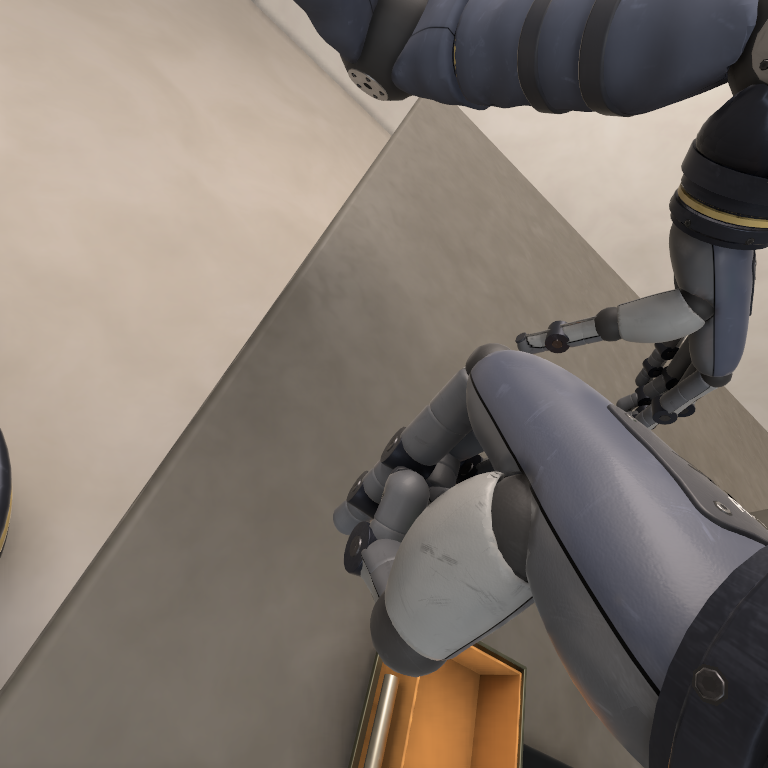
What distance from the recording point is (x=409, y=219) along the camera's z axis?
2.090ft

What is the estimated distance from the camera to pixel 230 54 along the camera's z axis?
1873mm

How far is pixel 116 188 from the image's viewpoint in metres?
1.273

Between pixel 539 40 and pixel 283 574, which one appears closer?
pixel 539 40

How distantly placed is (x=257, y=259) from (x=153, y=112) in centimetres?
58.2

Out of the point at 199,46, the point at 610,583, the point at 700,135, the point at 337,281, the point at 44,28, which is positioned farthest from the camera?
the point at 199,46

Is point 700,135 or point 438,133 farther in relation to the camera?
point 438,133

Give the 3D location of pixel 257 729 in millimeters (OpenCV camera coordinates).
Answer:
(-75, 204, 272)

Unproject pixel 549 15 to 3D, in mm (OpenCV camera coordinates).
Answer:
(94, -210, 262)

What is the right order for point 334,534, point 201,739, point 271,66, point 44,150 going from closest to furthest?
point 201,739 < point 334,534 < point 44,150 < point 271,66

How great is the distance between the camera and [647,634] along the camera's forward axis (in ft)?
0.211

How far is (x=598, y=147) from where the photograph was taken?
87.42 inches

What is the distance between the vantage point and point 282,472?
1.162 feet

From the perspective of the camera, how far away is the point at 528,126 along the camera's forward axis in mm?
2234

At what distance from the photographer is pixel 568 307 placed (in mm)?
845

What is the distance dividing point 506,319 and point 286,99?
1.820 meters

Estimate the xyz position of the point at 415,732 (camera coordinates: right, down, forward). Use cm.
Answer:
(2.2, 24.2, 31.9)

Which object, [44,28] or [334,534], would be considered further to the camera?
[44,28]

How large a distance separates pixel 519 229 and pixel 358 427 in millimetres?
622

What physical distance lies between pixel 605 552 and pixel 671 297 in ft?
0.831

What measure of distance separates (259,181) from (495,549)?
70.36 inches

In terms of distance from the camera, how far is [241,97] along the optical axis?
1.793 m

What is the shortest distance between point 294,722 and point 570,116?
2556 mm
